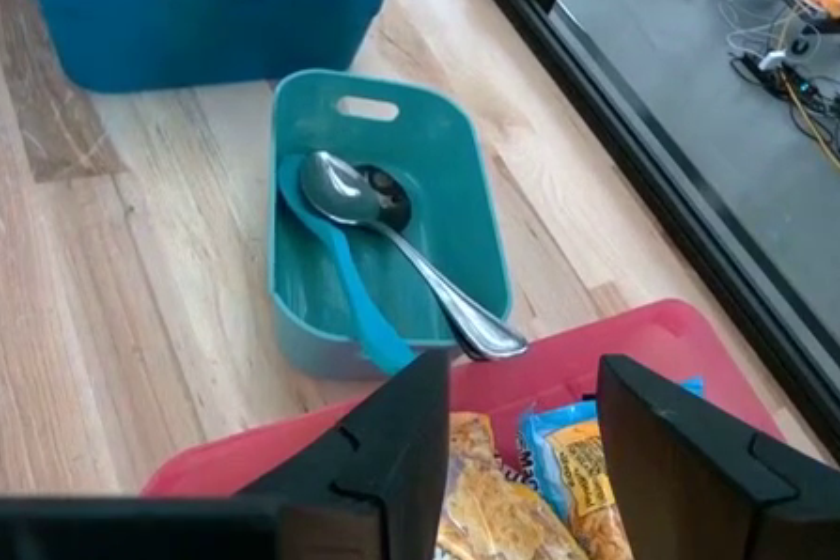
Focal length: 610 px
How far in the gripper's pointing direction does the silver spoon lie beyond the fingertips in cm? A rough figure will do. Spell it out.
Twenty-two centimetres.

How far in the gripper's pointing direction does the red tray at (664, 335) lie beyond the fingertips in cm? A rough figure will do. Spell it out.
Seventeen centimetres.

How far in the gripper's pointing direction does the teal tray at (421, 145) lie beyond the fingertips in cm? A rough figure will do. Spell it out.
Twenty-six centimetres.

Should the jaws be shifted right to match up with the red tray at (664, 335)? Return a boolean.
True

